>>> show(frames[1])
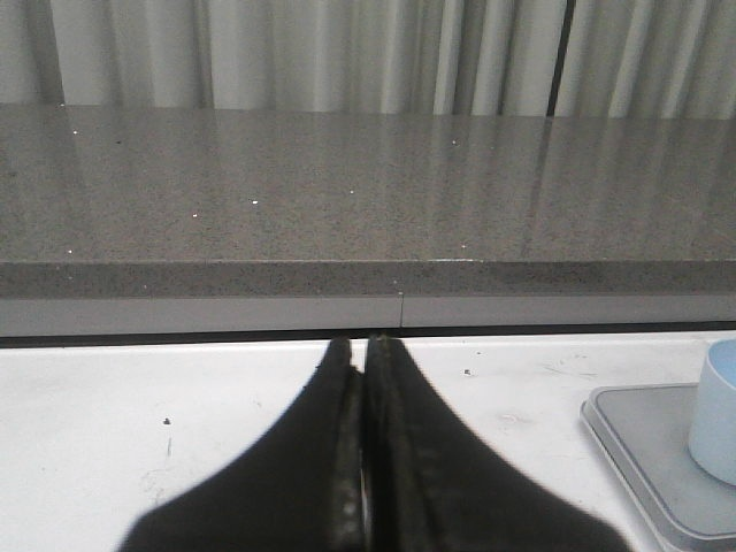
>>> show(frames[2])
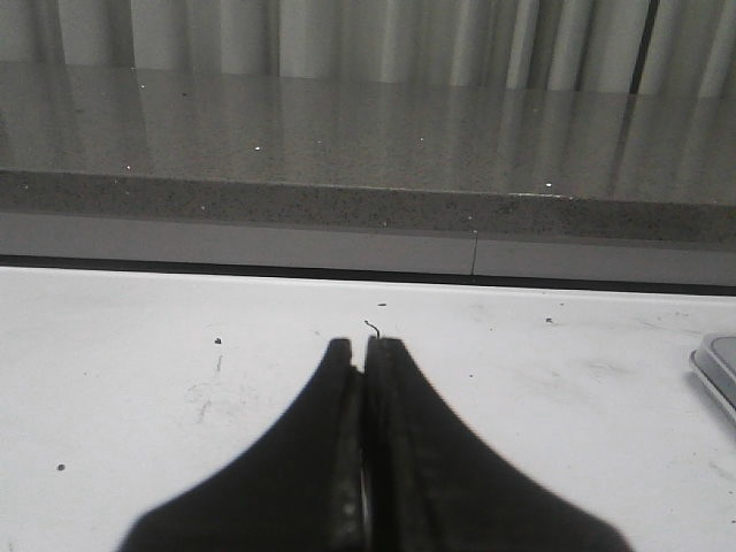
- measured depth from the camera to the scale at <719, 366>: 0.379 m.
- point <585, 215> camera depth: 0.509 m.
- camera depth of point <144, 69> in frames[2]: 1.059 m.
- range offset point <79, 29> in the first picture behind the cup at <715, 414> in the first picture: 0.632 m.
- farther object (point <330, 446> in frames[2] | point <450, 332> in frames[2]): Point <450, 332> in frames[2].
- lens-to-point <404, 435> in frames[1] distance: 0.081 m.
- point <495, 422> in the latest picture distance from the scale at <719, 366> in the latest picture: 0.155 m.
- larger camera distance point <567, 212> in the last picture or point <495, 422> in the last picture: Point <567, 212> in the last picture.
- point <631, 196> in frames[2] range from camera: 0.512 m.
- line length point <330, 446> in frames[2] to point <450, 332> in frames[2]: 0.397 m.
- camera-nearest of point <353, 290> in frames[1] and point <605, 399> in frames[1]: Point <605, 399> in frames[1].
